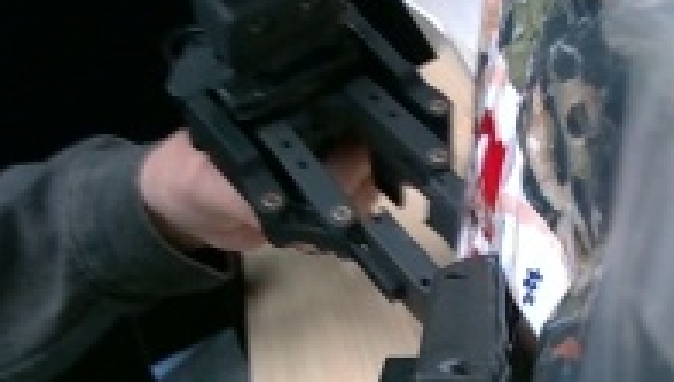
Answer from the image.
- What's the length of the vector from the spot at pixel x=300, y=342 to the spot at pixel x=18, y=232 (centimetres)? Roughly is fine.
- Around 14 centimetres.
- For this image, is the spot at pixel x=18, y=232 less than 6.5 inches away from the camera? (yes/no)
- no
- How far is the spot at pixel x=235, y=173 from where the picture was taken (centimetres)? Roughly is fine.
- That's 25 centimetres.
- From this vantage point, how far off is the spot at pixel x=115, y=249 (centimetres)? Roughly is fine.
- 36 centimetres from the camera.
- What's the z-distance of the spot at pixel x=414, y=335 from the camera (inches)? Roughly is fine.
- It's about 13 inches away.
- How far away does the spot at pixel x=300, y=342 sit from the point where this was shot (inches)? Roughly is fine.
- The depth is 15 inches.
